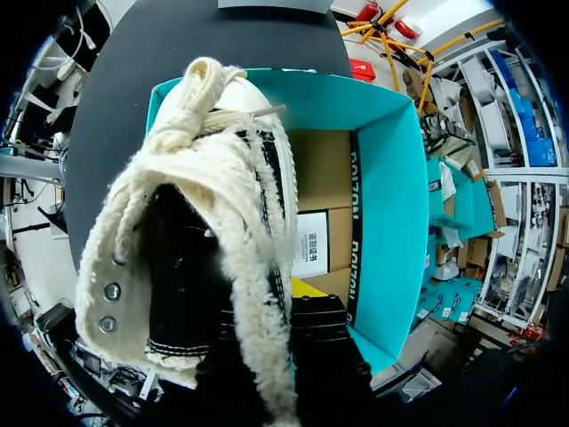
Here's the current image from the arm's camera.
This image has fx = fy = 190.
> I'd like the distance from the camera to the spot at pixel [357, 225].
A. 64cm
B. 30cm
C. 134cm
B. 30cm
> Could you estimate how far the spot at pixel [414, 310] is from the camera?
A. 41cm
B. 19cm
B. 19cm
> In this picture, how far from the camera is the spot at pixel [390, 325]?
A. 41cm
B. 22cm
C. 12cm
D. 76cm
B. 22cm
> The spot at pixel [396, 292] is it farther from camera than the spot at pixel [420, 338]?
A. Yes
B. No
B. No
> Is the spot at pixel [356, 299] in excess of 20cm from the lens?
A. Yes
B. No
A. Yes
